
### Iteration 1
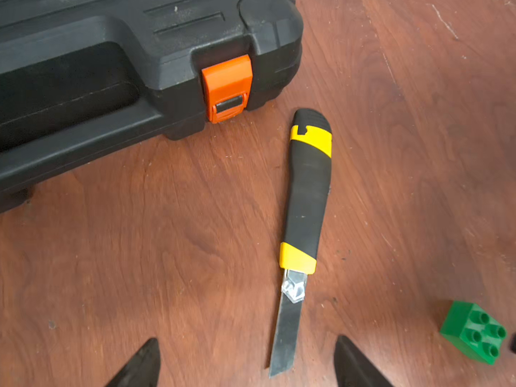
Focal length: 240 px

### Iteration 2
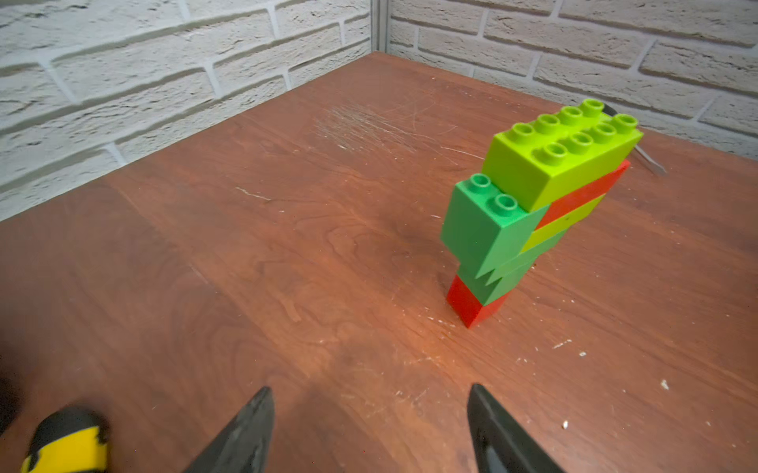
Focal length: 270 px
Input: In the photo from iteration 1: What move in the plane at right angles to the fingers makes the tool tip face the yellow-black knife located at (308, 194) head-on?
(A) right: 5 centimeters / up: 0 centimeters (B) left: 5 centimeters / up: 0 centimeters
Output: A
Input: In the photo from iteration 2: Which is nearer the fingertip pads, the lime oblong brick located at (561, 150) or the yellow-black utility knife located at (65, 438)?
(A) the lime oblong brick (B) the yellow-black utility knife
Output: A
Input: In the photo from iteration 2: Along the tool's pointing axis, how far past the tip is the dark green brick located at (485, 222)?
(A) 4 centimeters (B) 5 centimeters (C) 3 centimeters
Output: B
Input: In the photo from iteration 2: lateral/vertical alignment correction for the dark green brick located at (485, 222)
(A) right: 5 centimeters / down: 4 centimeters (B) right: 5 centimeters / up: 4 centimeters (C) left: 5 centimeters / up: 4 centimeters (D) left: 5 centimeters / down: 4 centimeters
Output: B
